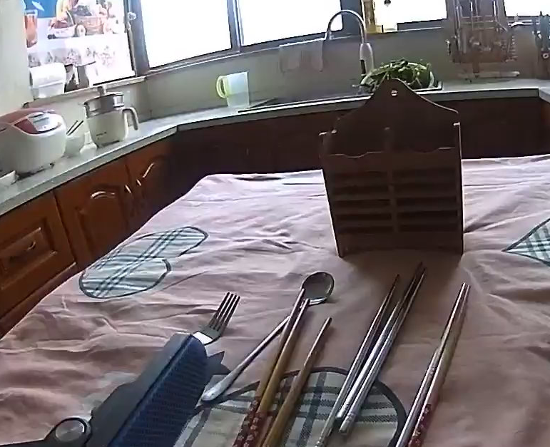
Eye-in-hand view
**Question:** Compared with point (144, 54), is point (384, 175) farther from the camera?
1. Yes 2. No
**Answer:** 2

**Question:** What distance separates point (58, 98) from the camera?
1. 181.9 cm 2. 576.4 cm 3. 323.8 cm 4. 1026.0 cm
**Answer:** 1

**Question:** Find the distance between point (281, 48) and the camera.
1. 964.2 cm 2. 444.2 cm 3. 204.6 cm
**Answer:** 3

**Question:** Tell me if point (409, 425) is farther away than point (351, 378).
1. Yes 2. No
**Answer:** 2

**Question:** Please report the distance between the lens and point (62, 338).
1. 42.1 cm 2. 10.3 cm 3. 20.8 cm
**Answer:** 1

**Question:** What's the as-the-crow-flies distance from point (62, 338) to point (409, 425)?
1. 35.9 cm 2. 25.4 cm
**Answer:** 1

